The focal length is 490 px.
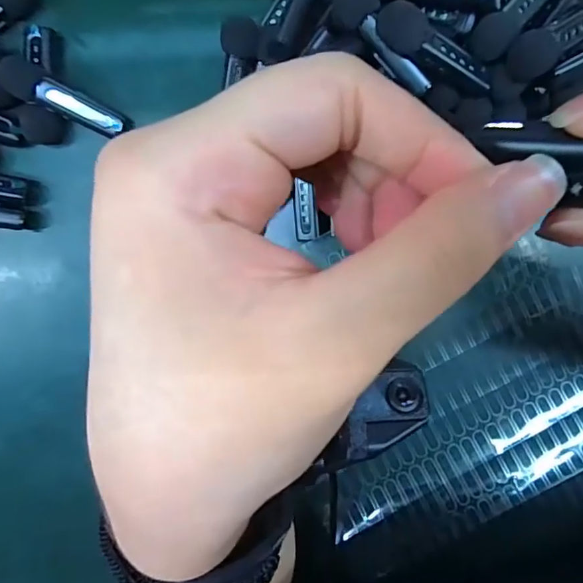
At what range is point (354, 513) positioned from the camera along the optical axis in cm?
30.5

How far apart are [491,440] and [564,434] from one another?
0.149ft

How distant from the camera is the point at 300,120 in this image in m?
0.08

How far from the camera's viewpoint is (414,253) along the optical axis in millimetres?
77

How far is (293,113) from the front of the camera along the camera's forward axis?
8.1 centimetres

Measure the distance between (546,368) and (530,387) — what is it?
1.5 cm

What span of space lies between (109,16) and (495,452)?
350 mm

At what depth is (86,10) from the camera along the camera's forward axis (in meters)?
0.29

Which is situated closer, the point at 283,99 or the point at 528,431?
the point at 283,99

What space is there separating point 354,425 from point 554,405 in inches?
8.49

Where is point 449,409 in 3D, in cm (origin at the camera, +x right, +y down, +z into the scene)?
(9.8, 7.3, 29.8)

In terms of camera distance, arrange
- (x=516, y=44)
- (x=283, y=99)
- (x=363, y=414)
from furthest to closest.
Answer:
(x=516, y=44), (x=363, y=414), (x=283, y=99)

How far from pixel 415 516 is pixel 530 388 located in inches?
4.18

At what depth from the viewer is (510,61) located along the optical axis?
0.21 m

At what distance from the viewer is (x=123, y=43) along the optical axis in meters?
0.29

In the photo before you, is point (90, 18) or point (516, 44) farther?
point (90, 18)

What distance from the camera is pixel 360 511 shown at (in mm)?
306

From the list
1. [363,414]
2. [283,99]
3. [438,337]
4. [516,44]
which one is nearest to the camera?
[283,99]

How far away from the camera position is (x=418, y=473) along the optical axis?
30.4 cm

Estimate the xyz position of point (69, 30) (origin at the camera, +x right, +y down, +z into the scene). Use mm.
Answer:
(-127, -151, 293)

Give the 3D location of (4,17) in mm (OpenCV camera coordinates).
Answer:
(-160, -154, 289)

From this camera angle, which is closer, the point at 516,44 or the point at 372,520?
the point at 516,44

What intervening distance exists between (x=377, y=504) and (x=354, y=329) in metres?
0.26
